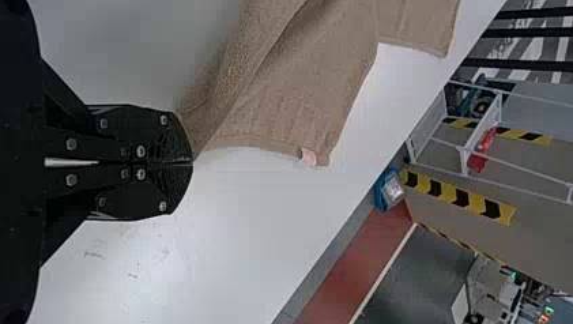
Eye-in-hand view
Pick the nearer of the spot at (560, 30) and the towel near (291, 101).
The towel near (291, 101)
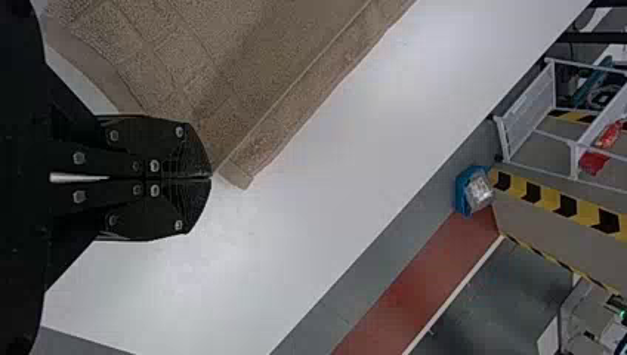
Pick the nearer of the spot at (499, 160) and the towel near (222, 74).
The towel near (222, 74)
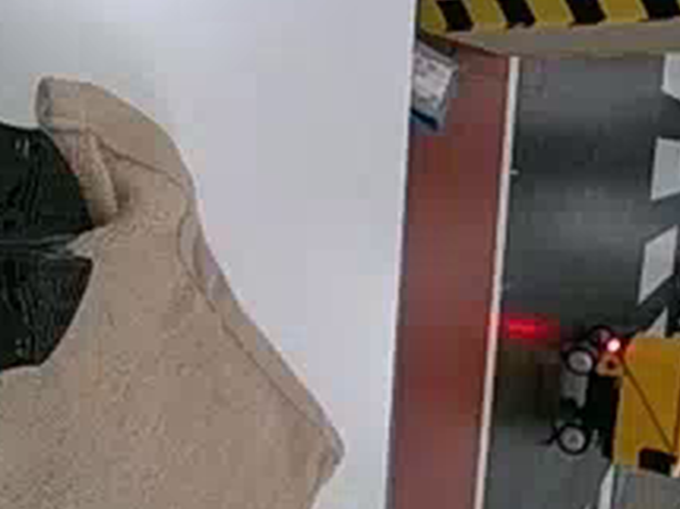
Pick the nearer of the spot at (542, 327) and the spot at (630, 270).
The spot at (542, 327)
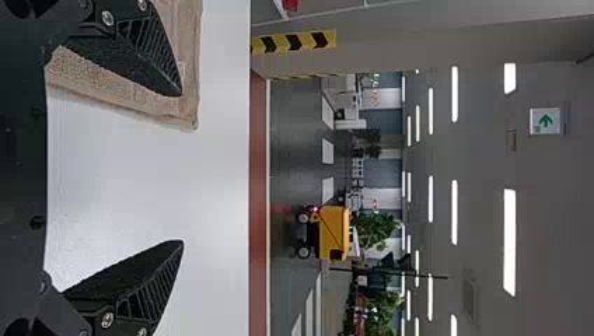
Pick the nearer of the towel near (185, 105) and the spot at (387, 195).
The towel near (185, 105)
